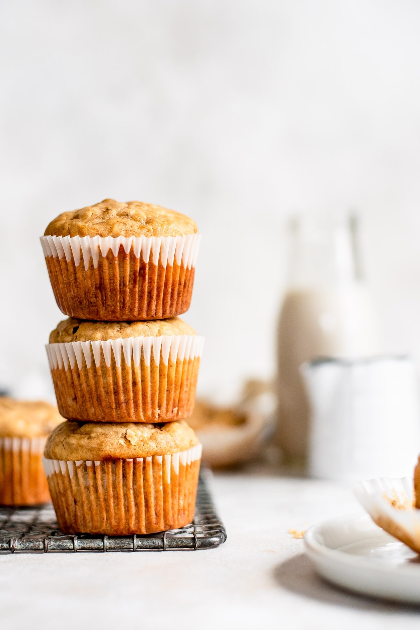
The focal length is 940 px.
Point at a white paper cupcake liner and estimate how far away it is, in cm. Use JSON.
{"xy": [113, 244], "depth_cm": 42.8}
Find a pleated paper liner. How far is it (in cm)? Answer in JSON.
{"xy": [121, 276], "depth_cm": 43.3}
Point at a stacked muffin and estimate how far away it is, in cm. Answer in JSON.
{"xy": [124, 368], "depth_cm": 43.3}
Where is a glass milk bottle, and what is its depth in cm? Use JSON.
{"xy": [320, 316], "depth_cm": 67.1}
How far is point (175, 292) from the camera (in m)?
0.450
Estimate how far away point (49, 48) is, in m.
0.891
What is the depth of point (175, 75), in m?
0.891
